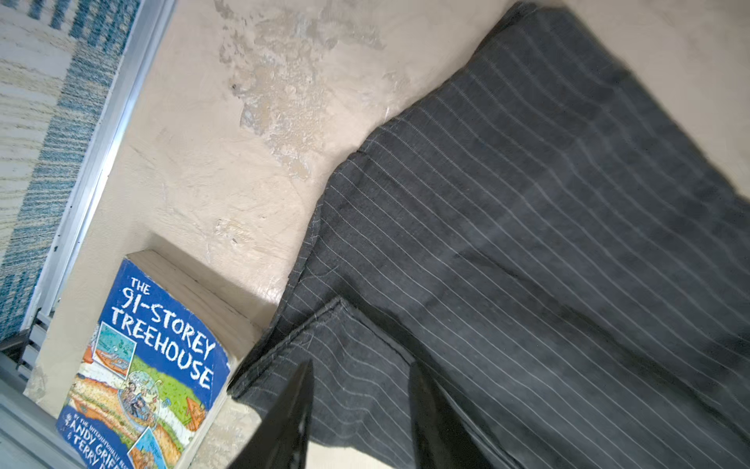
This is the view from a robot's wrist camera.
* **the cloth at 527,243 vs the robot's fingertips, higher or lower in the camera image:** higher
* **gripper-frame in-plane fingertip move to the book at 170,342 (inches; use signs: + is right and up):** -6, -4
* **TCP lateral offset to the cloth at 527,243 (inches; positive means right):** +5
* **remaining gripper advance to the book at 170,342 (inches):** 4
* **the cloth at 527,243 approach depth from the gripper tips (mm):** 109
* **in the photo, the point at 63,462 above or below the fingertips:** below
